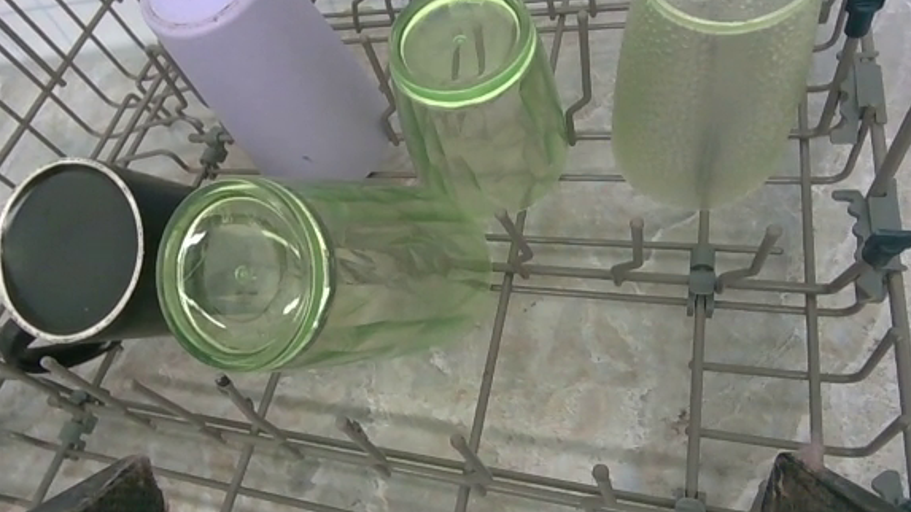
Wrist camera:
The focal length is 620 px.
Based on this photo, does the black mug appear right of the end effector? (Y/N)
N
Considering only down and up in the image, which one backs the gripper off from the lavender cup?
Down
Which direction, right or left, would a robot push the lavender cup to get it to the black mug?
Left
